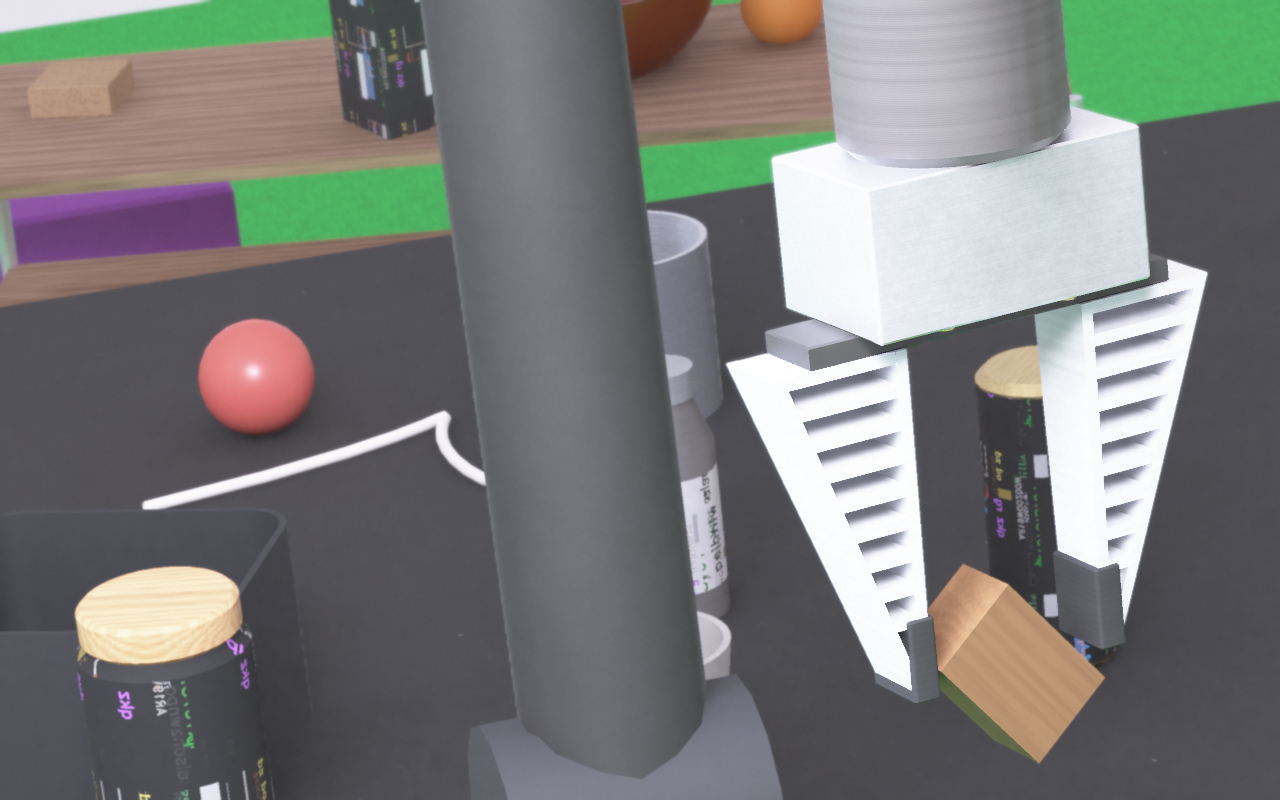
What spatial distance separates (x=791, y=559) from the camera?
2.135m

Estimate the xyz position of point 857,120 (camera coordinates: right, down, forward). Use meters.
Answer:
(0.051, -0.066, 1.096)

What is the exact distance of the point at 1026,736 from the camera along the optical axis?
45.16 inches

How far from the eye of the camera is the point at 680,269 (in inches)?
89.59

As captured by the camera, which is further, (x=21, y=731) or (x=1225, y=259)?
(x=1225, y=259)

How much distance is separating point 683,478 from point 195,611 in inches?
13.22

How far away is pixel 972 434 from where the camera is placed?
2256 mm

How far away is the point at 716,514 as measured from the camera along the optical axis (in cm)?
206.9

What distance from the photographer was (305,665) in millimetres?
2021

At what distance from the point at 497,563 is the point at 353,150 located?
1.627 meters

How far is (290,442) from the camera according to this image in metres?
2.334

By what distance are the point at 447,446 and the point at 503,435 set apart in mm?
693

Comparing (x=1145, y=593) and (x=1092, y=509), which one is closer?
(x=1092, y=509)

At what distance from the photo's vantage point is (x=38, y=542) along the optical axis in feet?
6.694

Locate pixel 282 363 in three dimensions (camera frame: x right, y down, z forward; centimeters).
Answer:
(-17.7, -1.8, 231.9)

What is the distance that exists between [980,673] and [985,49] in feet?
0.519

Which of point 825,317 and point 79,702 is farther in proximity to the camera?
point 79,702
